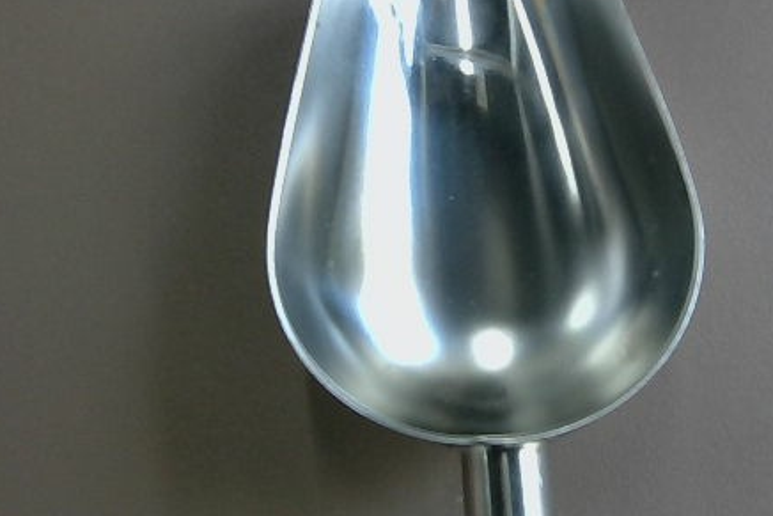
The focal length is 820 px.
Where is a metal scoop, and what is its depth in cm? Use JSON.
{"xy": [486, 220], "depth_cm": 20.8}
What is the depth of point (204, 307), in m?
0.22
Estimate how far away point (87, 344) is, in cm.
22.2
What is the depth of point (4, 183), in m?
0.23
